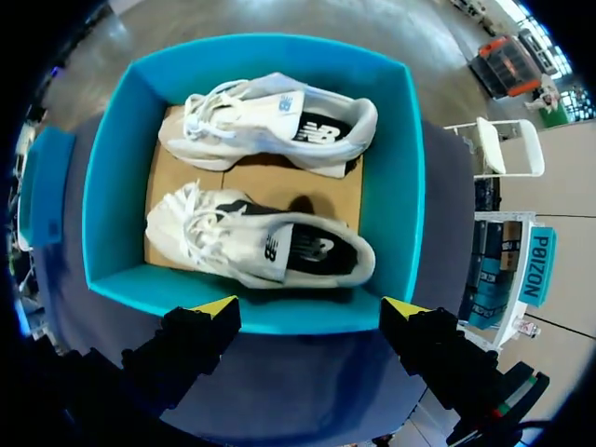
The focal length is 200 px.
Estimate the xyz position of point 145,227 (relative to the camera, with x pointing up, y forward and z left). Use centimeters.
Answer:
(0.2, 23.9, 27.4)

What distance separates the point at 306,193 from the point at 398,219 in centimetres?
13.6

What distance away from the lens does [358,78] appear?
192 millimetres

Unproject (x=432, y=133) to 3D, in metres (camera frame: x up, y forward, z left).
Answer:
(0.204, 0.325, -0.259)

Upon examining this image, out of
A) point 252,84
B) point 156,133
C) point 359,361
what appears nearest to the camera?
point 252,84

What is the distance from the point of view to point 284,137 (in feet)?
0.568

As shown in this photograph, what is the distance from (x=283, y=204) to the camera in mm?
275

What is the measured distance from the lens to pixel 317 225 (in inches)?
7.50

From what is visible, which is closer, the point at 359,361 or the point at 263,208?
the point at 263,208

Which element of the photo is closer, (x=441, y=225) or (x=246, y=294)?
(x=246, y=294)

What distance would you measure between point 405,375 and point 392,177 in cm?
46.4

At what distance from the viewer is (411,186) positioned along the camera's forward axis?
0.574ft

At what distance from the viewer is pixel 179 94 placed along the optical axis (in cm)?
20.5

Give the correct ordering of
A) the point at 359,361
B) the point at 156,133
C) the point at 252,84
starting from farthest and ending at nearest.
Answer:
the point at 359,361
the point at 156,133
the point at 252,84

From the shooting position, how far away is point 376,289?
0.220m

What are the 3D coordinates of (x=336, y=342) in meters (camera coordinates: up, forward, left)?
(-0.200, 0.303, -0.045)

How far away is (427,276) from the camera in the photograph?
1.084 feet

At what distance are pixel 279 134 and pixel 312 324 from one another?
177 mm

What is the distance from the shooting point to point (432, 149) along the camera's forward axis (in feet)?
1.068

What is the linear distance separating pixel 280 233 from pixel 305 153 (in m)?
0.085

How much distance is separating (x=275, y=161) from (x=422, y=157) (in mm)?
196

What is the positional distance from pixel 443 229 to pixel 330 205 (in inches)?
9.87

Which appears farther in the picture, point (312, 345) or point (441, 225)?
point (441, 225)
